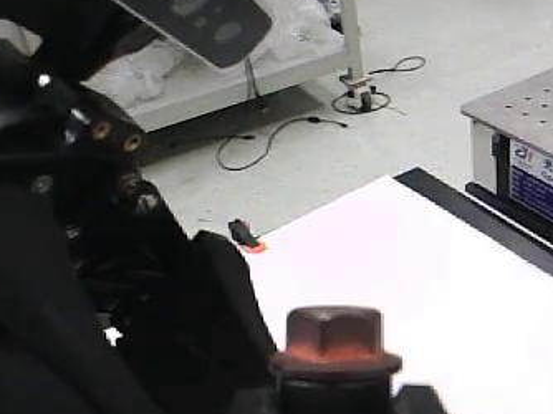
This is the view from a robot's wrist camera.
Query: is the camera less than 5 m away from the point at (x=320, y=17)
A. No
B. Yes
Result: B. Yes
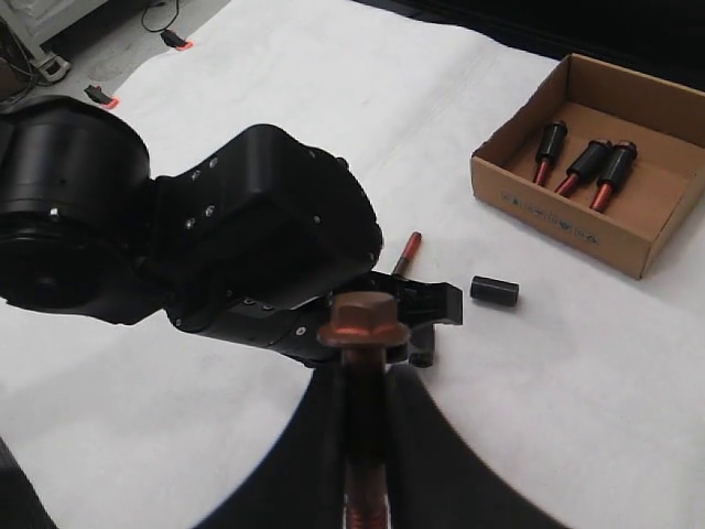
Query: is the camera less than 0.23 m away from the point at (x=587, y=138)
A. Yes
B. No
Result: B. No
